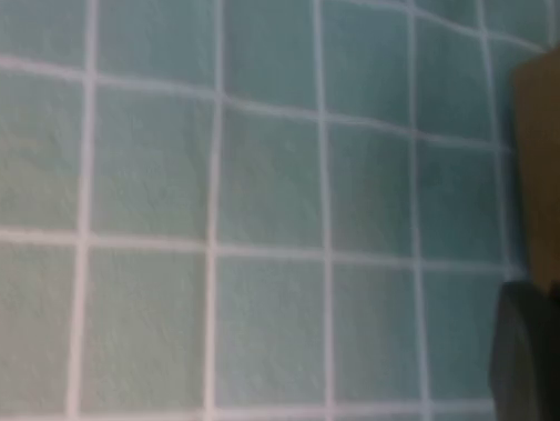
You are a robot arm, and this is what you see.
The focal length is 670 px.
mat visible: Y
